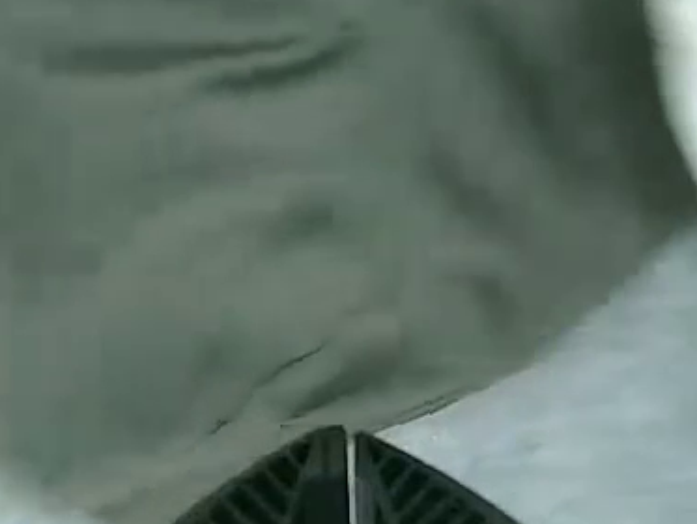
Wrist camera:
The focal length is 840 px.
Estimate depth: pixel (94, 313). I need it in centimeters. 24.8 centimeters
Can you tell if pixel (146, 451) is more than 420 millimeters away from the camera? No
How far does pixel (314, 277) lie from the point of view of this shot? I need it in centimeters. 24.0 centimeters
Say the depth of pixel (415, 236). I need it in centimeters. 23.4 centimeters
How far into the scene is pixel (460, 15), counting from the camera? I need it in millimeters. 227 millimeters
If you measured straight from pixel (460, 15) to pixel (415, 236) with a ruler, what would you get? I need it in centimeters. 6.0 centimeters
